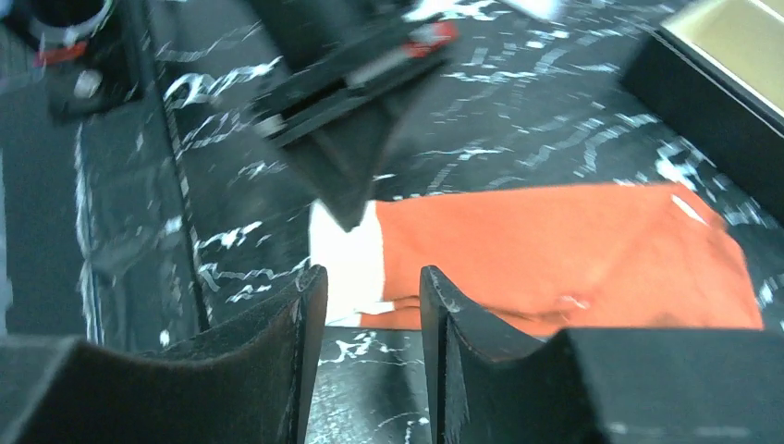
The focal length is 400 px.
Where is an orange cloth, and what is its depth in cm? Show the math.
Pixel: (608, 254)
Edge pixels: (383, 266), (742, 254)
Size in the image = √((742 - 383)² + (266 - 254)²) = 359 px
Real size ≈ 22.2 cm
Distance from the camera = focal length × real size / size in the image = 400 × 22.2 / 359 = 24.7 cm
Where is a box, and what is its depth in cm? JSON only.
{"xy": [704, 74], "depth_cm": 23.3}
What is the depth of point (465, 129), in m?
0.288
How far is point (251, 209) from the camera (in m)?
0.275
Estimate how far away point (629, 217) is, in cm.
25.7
